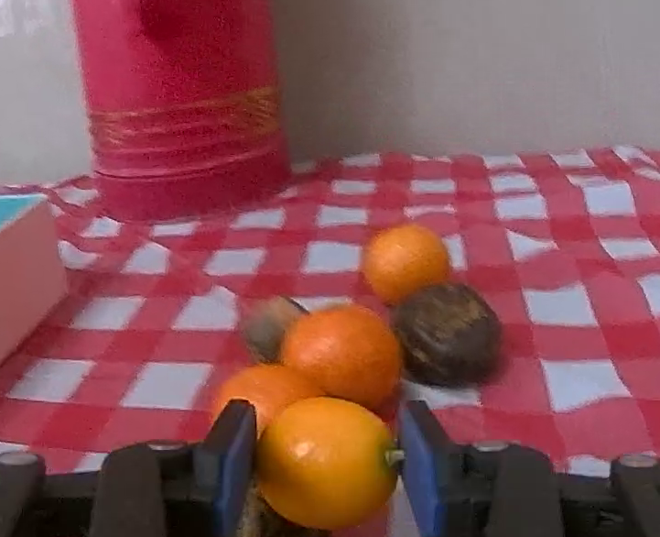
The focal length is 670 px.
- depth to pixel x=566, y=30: 20.1 inches
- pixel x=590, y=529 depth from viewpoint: 3.4 inches
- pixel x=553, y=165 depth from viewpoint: 19.4 inches
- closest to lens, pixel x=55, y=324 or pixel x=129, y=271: pixel x=55, y=324
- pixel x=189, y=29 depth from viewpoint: 16.1 inches
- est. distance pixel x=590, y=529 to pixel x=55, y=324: 11.7 inches
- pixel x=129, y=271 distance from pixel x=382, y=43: 11.5 inches
